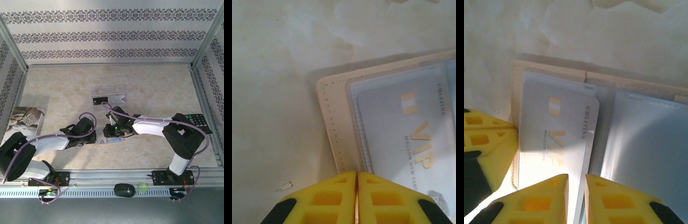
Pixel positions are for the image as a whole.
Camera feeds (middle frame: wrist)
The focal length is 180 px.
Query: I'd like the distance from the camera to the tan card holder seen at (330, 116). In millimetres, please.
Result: about 90 mm
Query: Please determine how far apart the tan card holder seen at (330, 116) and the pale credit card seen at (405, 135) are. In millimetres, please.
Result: about 42 mm
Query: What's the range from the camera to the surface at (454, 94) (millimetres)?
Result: about 108 mm
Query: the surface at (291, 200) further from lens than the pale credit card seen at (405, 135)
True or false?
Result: false
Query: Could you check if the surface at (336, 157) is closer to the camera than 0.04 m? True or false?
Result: false
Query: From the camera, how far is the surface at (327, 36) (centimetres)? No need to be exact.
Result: about 9 cm
